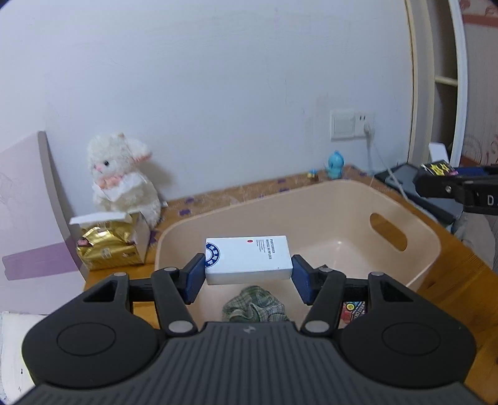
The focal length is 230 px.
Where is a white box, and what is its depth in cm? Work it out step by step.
Location: (249, 259)
Edges: (247, 236), (249, 283)
Size in the image = √((249 - 247)² + (283 - 236)²) = 47 px
Real size ≈ 3.2 cm
Depth = focal length × real size / size in the image = 230 × 3.2 / 47 = 15.7 cm
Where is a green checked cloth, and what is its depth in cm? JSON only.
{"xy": [255, 307], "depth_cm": 26.2}
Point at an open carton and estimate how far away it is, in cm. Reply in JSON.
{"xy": [109, 246], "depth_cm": 37.0}
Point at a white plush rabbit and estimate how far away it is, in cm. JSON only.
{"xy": [121, 178], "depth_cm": 43.4}
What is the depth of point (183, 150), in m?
0.557
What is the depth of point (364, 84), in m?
0.590
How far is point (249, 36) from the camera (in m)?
0.460
